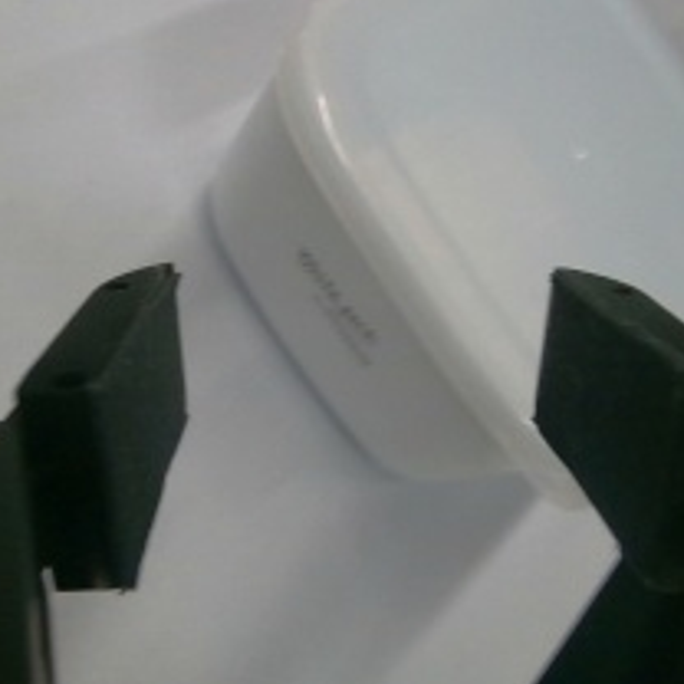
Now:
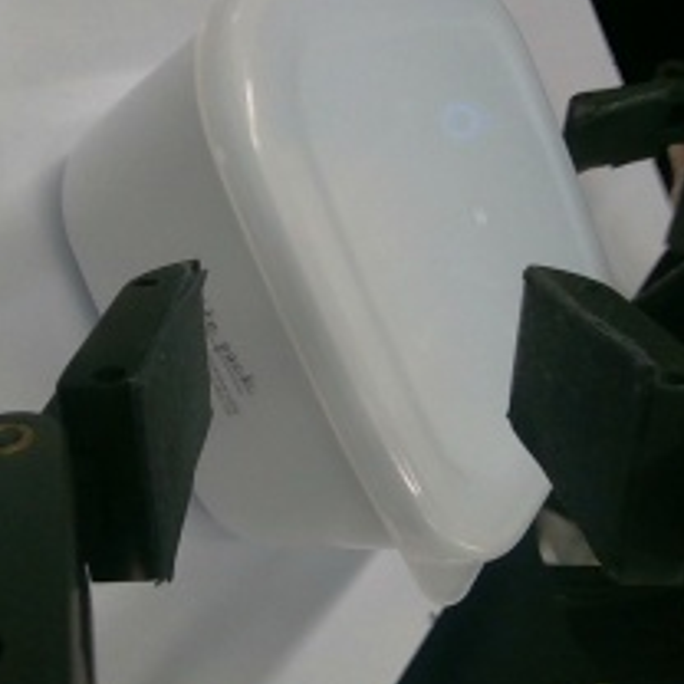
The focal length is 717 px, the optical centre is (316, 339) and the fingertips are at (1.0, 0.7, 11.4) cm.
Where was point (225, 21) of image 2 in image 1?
[298, 41]
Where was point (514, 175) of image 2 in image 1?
[625, 112]
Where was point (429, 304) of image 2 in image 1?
[531, 249]
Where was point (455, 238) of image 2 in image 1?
[555, 179]
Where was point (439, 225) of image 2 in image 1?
[536, 176]
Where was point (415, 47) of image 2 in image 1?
[495, 17]
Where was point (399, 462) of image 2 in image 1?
[510, 398]
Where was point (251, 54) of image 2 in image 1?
[320, 66]
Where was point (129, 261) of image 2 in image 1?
[273, 259]
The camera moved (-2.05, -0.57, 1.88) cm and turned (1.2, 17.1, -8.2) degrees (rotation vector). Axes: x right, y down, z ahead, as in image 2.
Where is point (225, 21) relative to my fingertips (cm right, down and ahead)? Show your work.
Same point in image 1: (298, 41)
Lens distortion: small
With the camera's turn undone = (298, 41) rotated by (-1.2, -17.1, 8.2) degrees = (122, 30)
Disparity in x = 122 − 225 = -103 px
Pixels from centre = 122 − 316 = -194 px
Depth = (focal length × move right − pixels from centre × move ahead) / disparity = (717 × (-2.05) − (-194) × 1.88) / (-103) = (-1469.85 − (-364.72)) / (-103) = -1105.13 / (-103) = 10.7 cm
Right of the camera = (x − centre x) × depth / focal length = (225 − 316) × 10.7 / 717 = -1.4 cm
Down from the camera = (y − centre y) × depth / focal length = (21 − 339) × 10.7 / 717 = -4.7 cm
From the fingertips = (right, down, depth) − fingertips = (-1.4, -4.7, 10.7) − (1.0, 0.7, 11.4) = (-2.4, -5.4, -0.7) cm
Between the fingers? no
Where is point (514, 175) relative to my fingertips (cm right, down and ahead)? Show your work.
Same point in image 1: (625, 112)
Lens distortion: small
With the camera's turn undone = (625, 112) rotated by (-1.2, -17.1, 8.2) degrees = (419, 174)
Disparity in x = 419 − 514 = -95 px
Pixels from centre = 419 − 316 = 103 px
Depth = (focal length × move right − pixels from centre × move ahead) / disparity = (717 × (-2.05) − 103 × 1.88) / (-95) = (-1469.85 − 193.64) / (-95) = -1663.49 / (-95) = 17.5 cm
Right of the camera = (x − centre x) × depth / focal length = (514 − 316) × 17.5 / 717 = 4.8 cm
Down from the camera = (y − centre y) × depth / focal length = (175 − 339) × 17.5 / 717 = -4.0 cm
From the fingertips = (right, down, depth) − fingertips = (4.8, -4.0, 17.5) − (1.0, 0.7, 11.4) = (3.8, -4.7, 6.1) cm
Between the fingers? no
